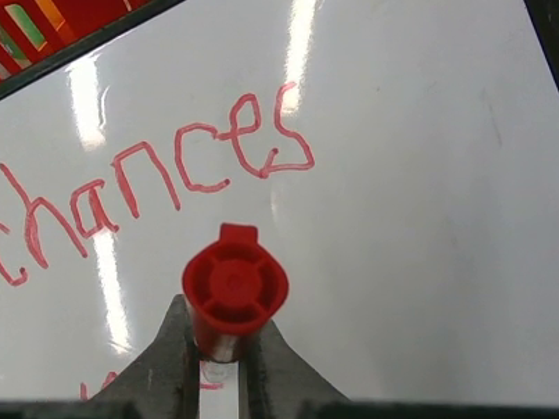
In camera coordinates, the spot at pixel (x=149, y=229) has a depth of 0.208 meters.
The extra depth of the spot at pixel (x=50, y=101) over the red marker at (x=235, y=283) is 0.124 meters.
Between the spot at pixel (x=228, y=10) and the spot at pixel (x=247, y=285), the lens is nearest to the spot at pixel (x=247, y=285).
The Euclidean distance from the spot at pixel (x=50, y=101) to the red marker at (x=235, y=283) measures 0.157 meters.
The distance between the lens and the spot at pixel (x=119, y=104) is 0.203 meters.
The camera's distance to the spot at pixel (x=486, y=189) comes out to 0.215 meters.
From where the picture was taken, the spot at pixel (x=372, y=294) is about 0.217 meters away.
